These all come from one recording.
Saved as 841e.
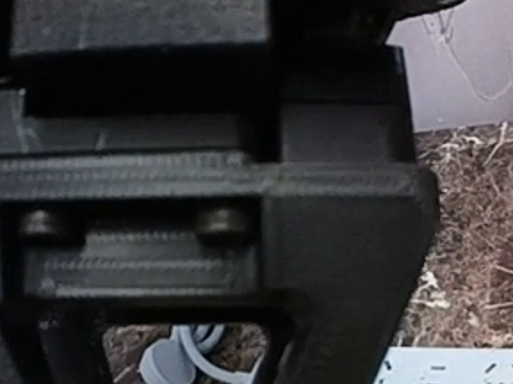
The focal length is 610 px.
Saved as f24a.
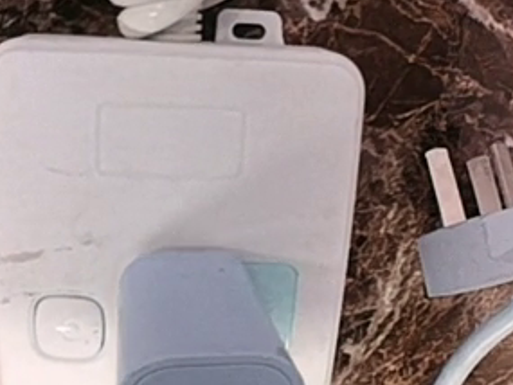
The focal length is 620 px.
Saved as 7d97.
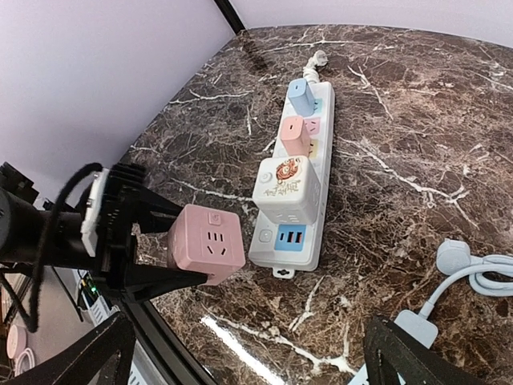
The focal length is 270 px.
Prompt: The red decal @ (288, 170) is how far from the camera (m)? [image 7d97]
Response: 0.278 m.

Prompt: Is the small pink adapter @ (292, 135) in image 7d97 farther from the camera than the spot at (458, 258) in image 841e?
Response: No.

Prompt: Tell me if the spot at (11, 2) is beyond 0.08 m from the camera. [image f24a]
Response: Yes.

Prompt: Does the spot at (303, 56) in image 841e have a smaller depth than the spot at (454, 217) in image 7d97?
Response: Yes.

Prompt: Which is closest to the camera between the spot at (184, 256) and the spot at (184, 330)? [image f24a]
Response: The spot at (184, 330).

